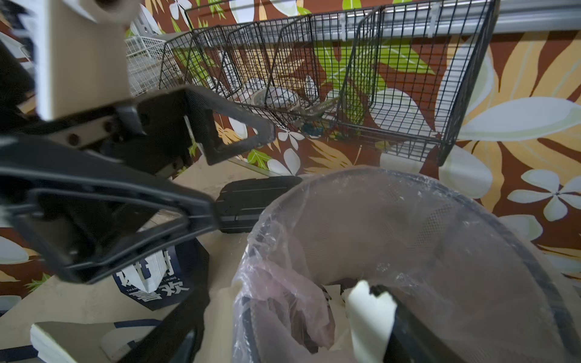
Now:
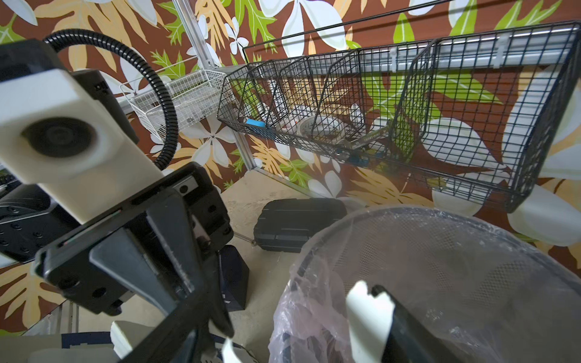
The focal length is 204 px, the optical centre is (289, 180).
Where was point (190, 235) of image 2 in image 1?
moved
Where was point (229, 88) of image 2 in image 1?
[171, 57]
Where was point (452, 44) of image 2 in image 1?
[394, 11]
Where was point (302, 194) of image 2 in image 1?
[261, 175]
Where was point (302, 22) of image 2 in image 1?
out of view
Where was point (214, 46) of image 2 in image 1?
[150, 8]
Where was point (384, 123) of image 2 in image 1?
[337, 95]
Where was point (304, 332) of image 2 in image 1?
[264, 294]
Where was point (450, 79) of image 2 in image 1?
[393, 50]
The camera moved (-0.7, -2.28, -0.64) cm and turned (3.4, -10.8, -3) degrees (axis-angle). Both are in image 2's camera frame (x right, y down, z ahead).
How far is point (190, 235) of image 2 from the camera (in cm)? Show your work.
Match in image 1: it moved, so can't triangulate
Depth by eye ≈ 11.8 cm
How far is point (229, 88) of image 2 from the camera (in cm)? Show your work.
Match in image 1: (171, 57)
Lens distortion: small, but non-square pixels can throw off triangulation
Depth by eye ≈ 66.1 cm
